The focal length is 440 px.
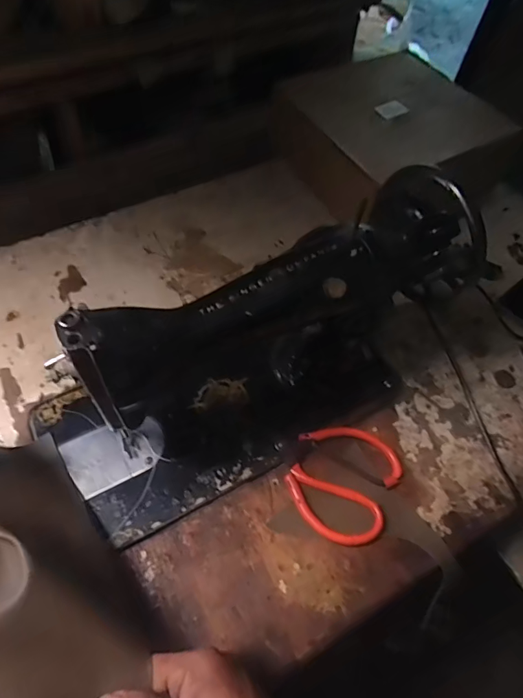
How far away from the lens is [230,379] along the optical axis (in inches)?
19.35

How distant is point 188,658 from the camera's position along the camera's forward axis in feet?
0.975

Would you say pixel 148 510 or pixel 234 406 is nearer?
pixel 148 510

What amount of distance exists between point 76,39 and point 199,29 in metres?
0.167

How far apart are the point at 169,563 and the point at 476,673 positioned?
967 millimetres

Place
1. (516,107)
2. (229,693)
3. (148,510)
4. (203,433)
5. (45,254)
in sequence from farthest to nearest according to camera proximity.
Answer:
1. (516,107)
2. (45,254)
3. (203,433)
4. (148,510)
5. (229,693)

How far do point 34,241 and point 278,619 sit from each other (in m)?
0.537

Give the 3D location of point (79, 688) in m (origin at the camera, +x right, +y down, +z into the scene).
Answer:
(-0.117, 0.220, 0.284)

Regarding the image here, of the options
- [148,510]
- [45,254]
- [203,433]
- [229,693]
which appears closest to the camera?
[229,693]

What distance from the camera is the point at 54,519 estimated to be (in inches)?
14.34

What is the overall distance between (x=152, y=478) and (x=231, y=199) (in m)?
0.417

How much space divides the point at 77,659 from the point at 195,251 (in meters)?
0.457

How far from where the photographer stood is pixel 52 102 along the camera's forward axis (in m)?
0.573

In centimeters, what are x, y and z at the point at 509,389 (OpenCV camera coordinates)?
(28.1, 4.6, 49.8)

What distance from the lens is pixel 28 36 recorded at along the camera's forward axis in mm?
579

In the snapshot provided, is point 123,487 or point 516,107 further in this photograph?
point 516,107

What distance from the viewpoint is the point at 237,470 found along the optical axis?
439mm

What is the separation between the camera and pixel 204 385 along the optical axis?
48.6cm

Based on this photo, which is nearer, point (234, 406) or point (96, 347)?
point (96, 347)

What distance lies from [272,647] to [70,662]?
0.156m

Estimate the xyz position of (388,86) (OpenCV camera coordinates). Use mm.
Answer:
(208, -429, 718)

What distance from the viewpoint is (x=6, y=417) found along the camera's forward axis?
0.455 metres

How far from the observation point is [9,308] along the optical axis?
53.1cm
